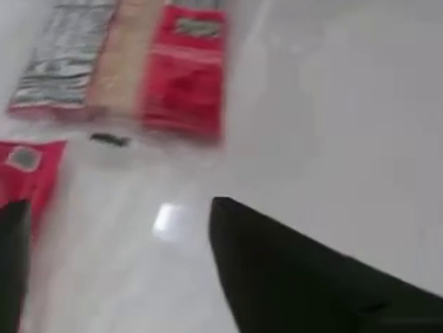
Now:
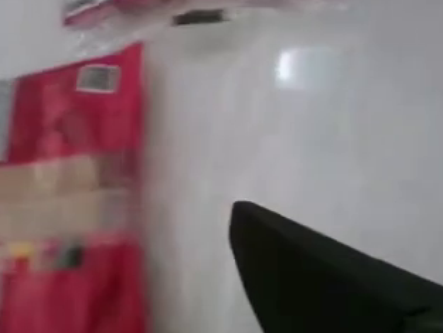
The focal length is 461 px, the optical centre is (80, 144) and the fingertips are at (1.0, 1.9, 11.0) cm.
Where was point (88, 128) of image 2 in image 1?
[6, 192]
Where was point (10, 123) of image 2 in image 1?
out of view
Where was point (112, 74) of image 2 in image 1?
[37, 158]
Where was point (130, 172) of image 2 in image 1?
[34, 233]
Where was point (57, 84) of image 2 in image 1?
out of view
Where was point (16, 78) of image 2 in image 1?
out of view
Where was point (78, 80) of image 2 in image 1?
[10, 155]
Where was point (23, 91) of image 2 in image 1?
out of view
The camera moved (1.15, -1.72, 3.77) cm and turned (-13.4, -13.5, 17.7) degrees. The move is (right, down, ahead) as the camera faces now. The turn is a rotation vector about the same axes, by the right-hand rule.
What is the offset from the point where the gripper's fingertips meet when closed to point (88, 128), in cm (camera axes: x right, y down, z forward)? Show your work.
Same point in image 1: (6, 192)
Lens distortion: small
With the camera's turn undone = (6, 192) rotated by (13.4, 13.5, -17.7) degrees = (115, 88)
Shift in y = 88 - 128 = -40 px
Pixels from centre = 88 - 144 = -56 px
Depth = (focal length * move down - pixels from centre * move ahead) / shift = (461 * (-1.72) - (-56) * 3.77) / (-40) = (-792.92 - (-211.12)) / (-40) = -581.8 / (-40) = 14.5 cm
Right of the camera = (x - centre x) * depth / focal length = (88 - 80) * 14.5 / 461 = 0.3 cm
Down from the camera = (y - centre y) * depth / focal length = (128 - 144) * 14.5 / 461 = -0.5 cm
From the fingertips = (right, down, depth) - fingertips = (0.3, -0.5, 14.5) - (1.0, 1.9, 11.0) = (-0.7, -2.4, 3.5) cm
Between the fingers? no
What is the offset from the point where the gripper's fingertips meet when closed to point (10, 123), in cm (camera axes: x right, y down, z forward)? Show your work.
Same point in image 1: out of view, so can't triangulate
Depth ≈ 16.1 cm
Right of the camera = (x - centre x) * depth / focal length = (10 - 80) * 16.1 / 461 = -2.4 cm
Down from the camera = (y - centre y) * depth / focal length = (123 - 144) * 16.1 / 461 = -0.7 cm
From the fingertips = (right, down, depth) - fingertips = (-2.4, -0.7, 16.1) - (1.0, 1.9, 11.0) = (-3.4, -2.6, 5.1) cm
Between the fingers? no
